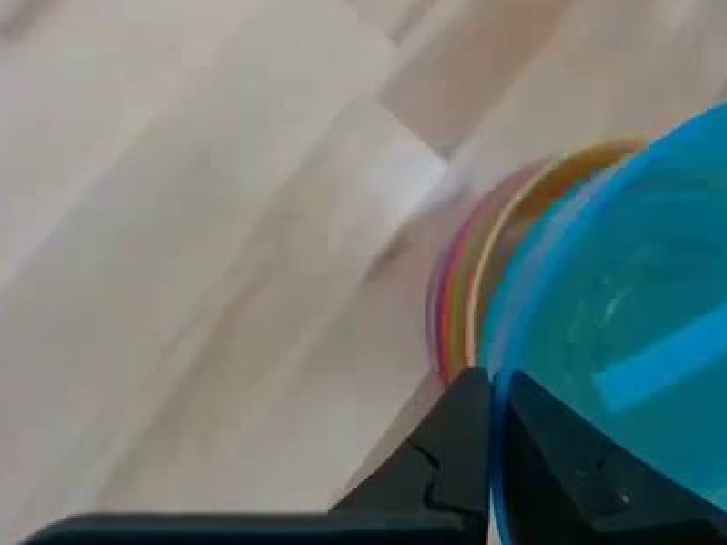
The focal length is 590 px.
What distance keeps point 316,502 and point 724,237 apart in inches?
6.70

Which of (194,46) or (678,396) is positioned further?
(194,46)

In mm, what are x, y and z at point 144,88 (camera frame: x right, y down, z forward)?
(-73, -62, 216)

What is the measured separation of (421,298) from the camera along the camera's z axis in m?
0.232

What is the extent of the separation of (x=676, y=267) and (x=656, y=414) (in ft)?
0.115

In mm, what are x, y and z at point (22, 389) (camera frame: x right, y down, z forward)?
(-109, 38, 205)

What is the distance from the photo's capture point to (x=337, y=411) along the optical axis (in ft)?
0.739

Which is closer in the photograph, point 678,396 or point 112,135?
point 678,396

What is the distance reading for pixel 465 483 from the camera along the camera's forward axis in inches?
2.46

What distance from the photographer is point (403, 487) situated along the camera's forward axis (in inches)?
2.45

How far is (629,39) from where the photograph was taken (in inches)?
10.04

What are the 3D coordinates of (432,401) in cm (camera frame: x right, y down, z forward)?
(2.8, 5.2, 23.3)

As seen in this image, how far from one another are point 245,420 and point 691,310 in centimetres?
15.6

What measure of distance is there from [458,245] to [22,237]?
148 millimetres

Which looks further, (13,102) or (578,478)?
(13,102)

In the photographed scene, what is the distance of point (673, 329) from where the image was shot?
0.129m

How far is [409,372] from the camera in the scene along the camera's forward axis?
0.758ft

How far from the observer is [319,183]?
22.7cm

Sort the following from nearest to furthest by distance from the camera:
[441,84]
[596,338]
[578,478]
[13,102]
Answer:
[578,478] → [596,338] → [13,102] → [441,84]

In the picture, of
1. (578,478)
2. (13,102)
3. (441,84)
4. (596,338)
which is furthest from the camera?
(441,84)

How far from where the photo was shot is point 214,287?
0.218 meters

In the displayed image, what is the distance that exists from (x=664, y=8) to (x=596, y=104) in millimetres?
61

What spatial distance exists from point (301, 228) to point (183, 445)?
0.288 ft
